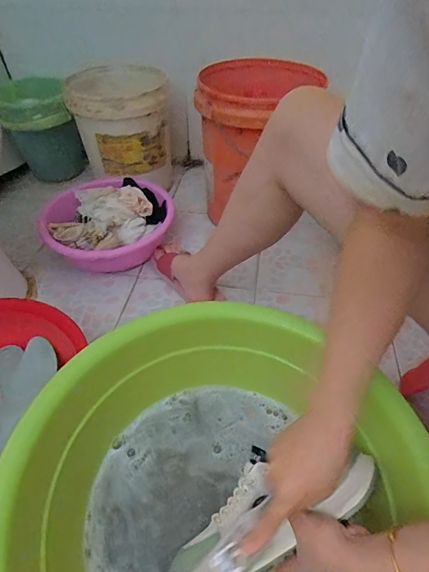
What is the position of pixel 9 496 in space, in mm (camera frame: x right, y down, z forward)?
(-228, 234, 393)

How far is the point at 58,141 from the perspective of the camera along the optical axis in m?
1.086

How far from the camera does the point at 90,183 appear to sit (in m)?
0.998

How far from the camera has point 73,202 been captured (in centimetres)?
94.3

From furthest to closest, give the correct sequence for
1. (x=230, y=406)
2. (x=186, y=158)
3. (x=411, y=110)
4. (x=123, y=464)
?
1. (x=186, y=158)
2. (x=230, y=406)
3. (x=123, y=464)
4. (x=411, y=110)

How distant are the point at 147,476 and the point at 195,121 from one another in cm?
109.4

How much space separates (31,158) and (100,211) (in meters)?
0.420

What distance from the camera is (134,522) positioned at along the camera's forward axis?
48.3 cm

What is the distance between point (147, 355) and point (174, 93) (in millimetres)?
813

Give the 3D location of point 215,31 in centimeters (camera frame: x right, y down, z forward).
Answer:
(0.3, -81.4, 113.1)

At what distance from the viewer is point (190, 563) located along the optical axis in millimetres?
416

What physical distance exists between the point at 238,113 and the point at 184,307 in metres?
0.455

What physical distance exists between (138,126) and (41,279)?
1.543 feet

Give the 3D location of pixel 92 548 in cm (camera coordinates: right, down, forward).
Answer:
(-15.8, 34.0, 45.8)

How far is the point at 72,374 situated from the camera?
1.552 feet

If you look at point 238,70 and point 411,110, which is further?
point 238,70

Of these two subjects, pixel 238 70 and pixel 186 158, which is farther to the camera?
pixel 186 158

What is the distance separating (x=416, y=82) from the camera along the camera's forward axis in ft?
0.722

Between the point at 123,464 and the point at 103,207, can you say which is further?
the point at 103,207

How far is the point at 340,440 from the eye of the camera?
0.360 metres

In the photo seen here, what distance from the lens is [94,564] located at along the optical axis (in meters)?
0.446

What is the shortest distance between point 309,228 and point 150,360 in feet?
1.971

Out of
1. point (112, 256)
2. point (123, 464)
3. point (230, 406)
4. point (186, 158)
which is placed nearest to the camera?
point (123, 464)
